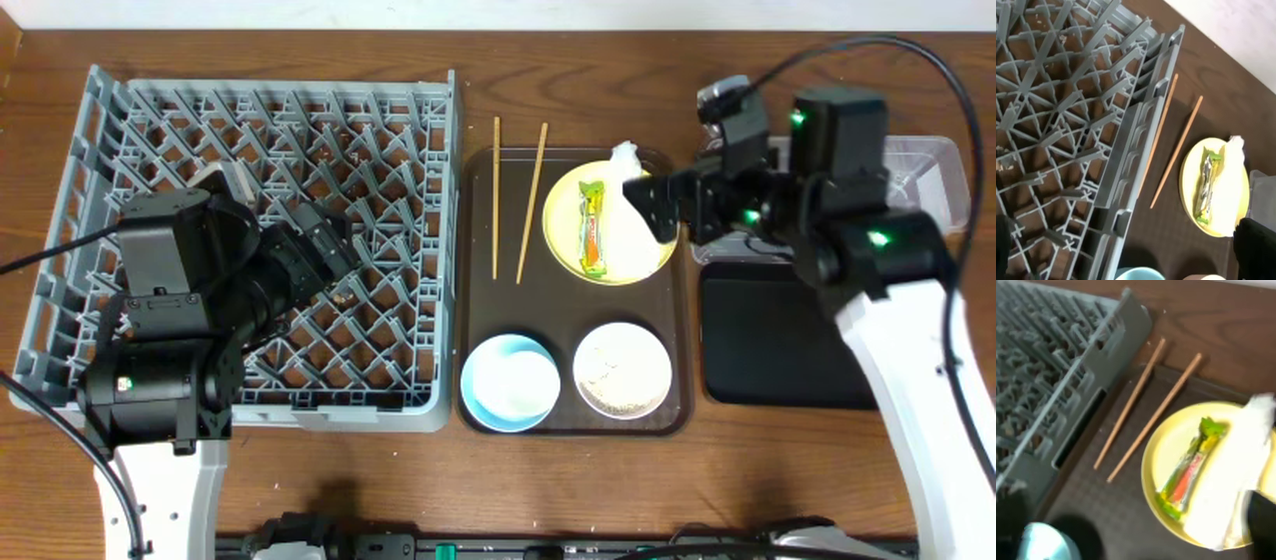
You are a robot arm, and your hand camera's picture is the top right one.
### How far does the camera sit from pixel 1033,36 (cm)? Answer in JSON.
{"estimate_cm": 35.2}

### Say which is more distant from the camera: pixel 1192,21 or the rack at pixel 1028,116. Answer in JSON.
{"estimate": "pixel 1192,21"}

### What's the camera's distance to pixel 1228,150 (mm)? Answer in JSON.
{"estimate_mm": 513}

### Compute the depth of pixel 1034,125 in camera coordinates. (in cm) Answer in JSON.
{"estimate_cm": 33.4}

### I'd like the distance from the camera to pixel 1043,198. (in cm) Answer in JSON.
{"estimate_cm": 33.0}

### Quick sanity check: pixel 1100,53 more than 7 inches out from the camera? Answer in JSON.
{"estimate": true}

